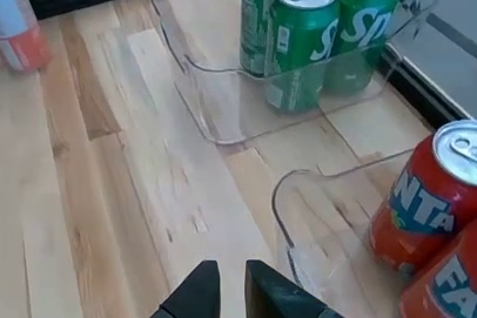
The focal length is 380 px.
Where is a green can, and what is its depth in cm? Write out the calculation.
Pixel: (303, 21)
Edges: (267, 50), (328, 57)
Size in pixels = √((328 - 267)² + (57 - 50)²) = 61 px
True size ≈ 5.9 cm
Distance from the camera = focal length · true size / size in pixels = 380 · 5.9 / 61 = 36.8 cm
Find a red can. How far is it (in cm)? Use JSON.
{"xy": [461, 180], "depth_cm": 22.6}
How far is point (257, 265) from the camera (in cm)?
10.1
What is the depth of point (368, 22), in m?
0.361
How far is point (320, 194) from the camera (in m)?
0.378
